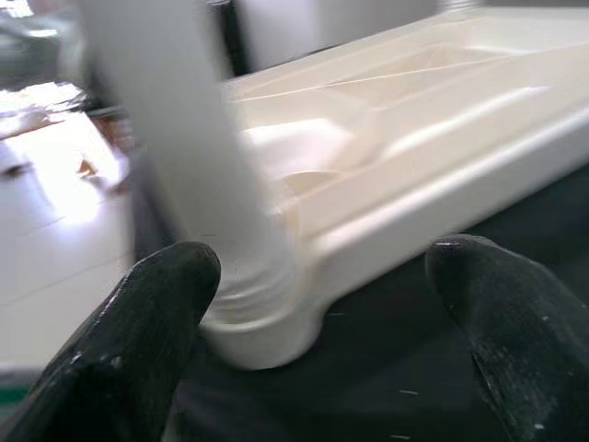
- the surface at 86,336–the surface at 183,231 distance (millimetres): 72
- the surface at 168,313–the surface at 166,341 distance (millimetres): 5
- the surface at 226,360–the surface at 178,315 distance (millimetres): 84
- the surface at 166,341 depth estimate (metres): 0.07
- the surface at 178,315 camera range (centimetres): 7
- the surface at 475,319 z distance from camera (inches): 3
